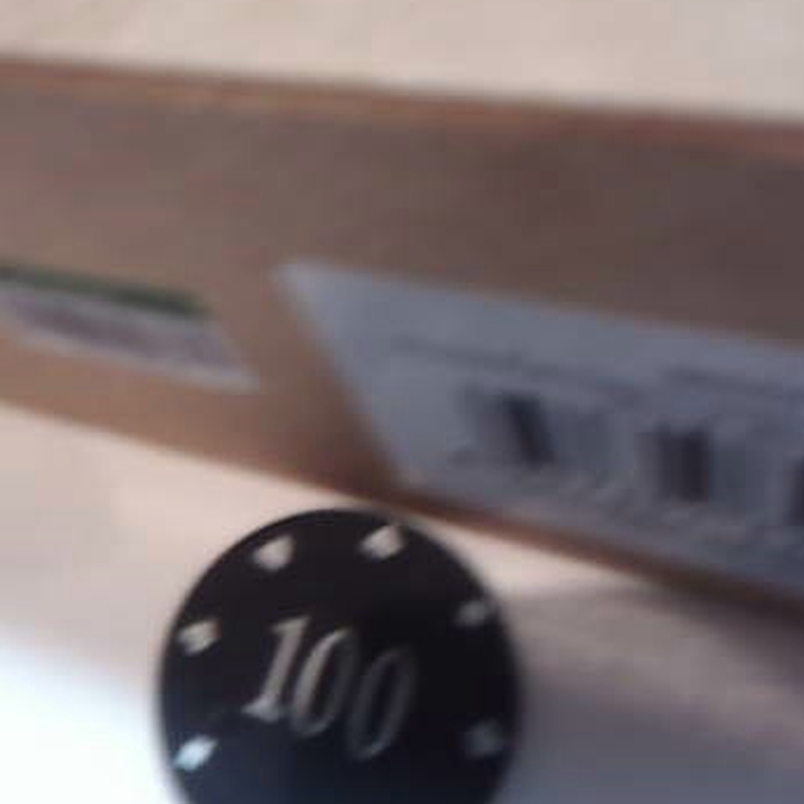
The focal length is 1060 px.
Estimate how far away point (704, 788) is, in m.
0.095
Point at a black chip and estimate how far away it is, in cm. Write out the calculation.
Position in the image: (340, 683)
Edges: (160, 697), (517, 697)
Span in pixels = 517 − 160 = 357 px
True span ≈ 3.8 cm
Depth = focal length × true span ÷ span in pixels = 1060 × 3.8 ÷ 357 = 11.3 cm
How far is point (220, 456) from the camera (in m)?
0.122
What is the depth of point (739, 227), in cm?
5.0
